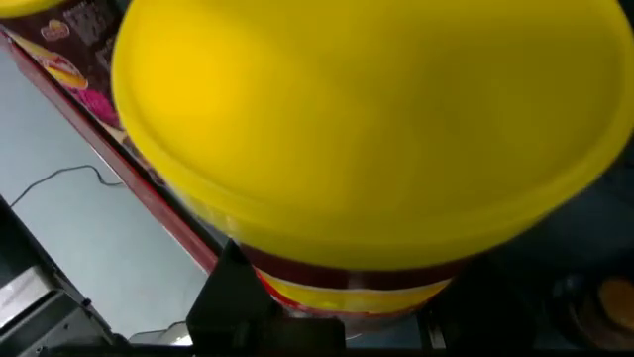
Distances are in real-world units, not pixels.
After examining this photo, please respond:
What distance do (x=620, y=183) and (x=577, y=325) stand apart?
0.533 ft

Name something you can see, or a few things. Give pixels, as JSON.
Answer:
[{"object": "grey floor", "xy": [89, 259]}, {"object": "maroon chip can", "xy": [346, 283]}, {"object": "cable", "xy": [61, 171]}, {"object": "yellow lid", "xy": [376, 129]}]

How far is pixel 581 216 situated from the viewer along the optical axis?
11.90 inches

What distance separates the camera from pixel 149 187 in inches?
13.93

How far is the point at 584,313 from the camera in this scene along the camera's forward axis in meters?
0.215

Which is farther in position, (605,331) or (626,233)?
(626,233)

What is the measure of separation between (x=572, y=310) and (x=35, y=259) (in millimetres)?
597

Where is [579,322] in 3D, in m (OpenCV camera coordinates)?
(0.182, 0.100, 0.222)

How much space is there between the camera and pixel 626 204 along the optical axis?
0.998ft

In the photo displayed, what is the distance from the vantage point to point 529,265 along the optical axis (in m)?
0.288

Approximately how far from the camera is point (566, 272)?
283mm

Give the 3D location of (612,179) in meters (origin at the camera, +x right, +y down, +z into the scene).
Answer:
(0.284, 0.002, 0.307)

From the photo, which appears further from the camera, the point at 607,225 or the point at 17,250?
the point at 17,250

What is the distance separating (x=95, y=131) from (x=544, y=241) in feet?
1.675

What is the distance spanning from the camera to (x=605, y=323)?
0.667ft

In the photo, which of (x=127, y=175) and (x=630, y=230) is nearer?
(x=630, y=230)

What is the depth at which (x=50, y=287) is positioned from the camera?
42.8 centimetres

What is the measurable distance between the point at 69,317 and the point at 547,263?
0.557 meters
